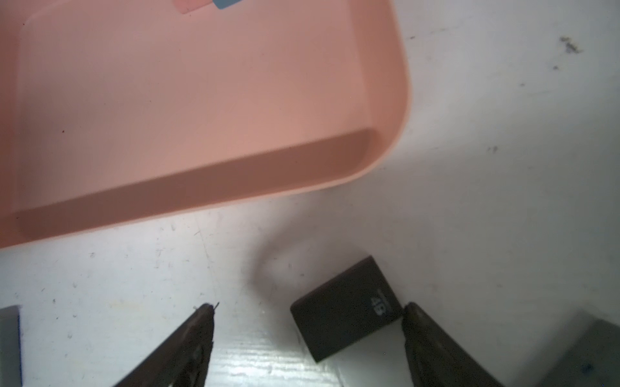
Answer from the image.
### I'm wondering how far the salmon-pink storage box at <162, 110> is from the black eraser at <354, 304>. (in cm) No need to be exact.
15 cm

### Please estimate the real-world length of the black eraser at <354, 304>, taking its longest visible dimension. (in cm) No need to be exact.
4 cm

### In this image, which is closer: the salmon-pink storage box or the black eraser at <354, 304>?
the black eraser

